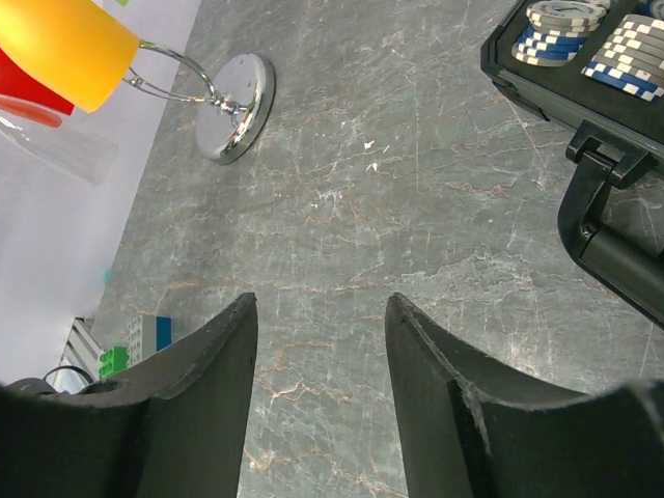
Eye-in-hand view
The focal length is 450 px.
Question: How far away from the viewer does the spot at <591, 455> sit?
a. 1.6 in b. 1.0 in
Answer: a. 1.6 in

Question: How much extra depth does the spot at <156, 238> have over the spot at <344, 146>?
a. 50.6 in b. 9.1 in c. 16.2 in d. 28.6 in
Answer: b. 9.1 in

Question: what's the real distance the spot at <597, 23> to the spot at <591, 455>
a. 6.3 in b. 10.4 in
Answer: b. 10.4 in

Question: Compute the norm of the vector from the spot at <355, 122> to the spot at <344, 146>.
a. 3.1 in b. 1.0 in c. 1.7 in
Answer: b. 1.0 in

Question: What's the camera's distance to the spot at <597, 23>?
a. 13.2 in b. 9.2 in
Answer: b. 9.2 in

Question: Measure how much further back the spot at <355, 122> is relative to the spot at <358, 378>.
a. 6.2 in b. 27.3 in c. 13.0 in d. 2.9 in
Answer: d. 2.9 in

